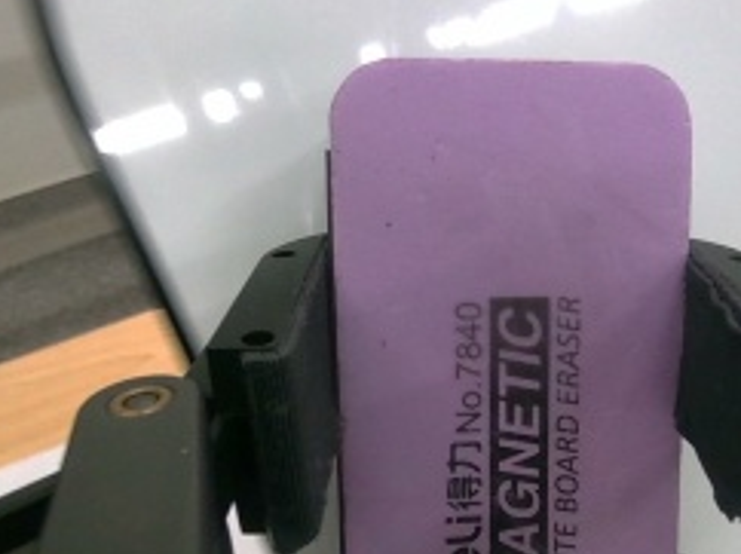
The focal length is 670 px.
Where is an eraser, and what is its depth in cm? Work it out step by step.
Location: (512, 163)
Endpoints: (341, 390), (675, 390)
Size in pixels = 675 - 341 = 334 px
True size ~ 5.0 cm
Depth = focal length * true size / size in pixels = 670 * 5.0 / 334 = 10.0 cm
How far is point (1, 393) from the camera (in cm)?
37.8
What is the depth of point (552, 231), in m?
0.095
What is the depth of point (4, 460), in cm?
34.5
